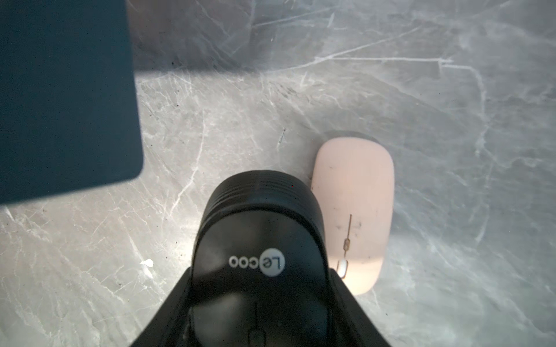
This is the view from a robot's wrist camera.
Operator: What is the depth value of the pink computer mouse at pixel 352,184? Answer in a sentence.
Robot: Relative to the camera, the pink computer mouse at pixel 352,184 sits at a depth of 137 millimetres.
